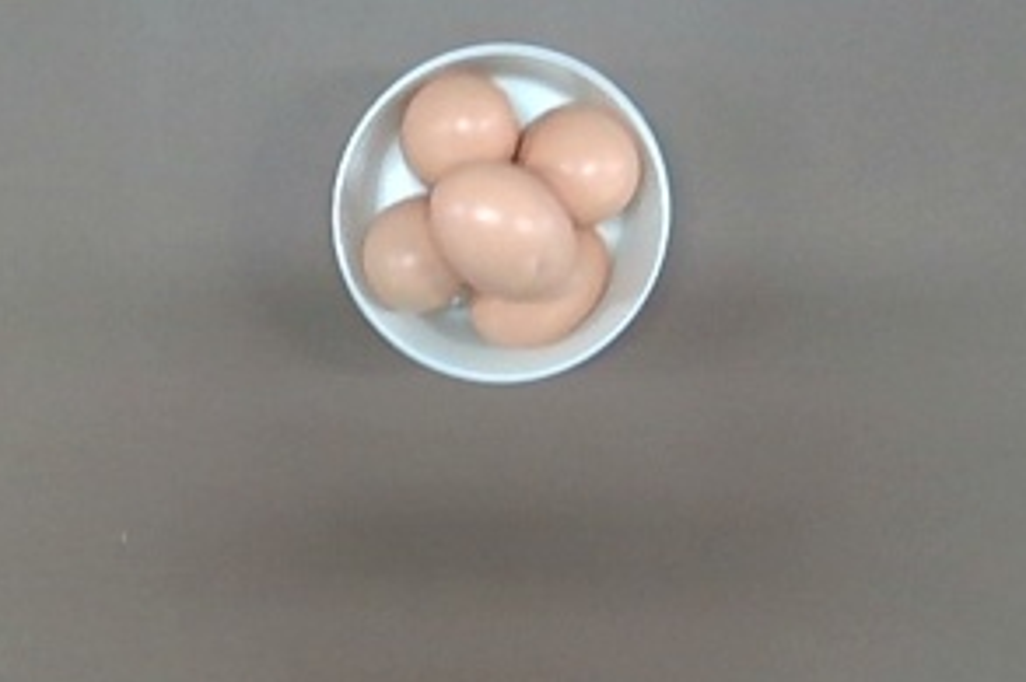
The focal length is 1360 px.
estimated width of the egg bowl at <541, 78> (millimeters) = 119
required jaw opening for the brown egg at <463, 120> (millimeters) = 40
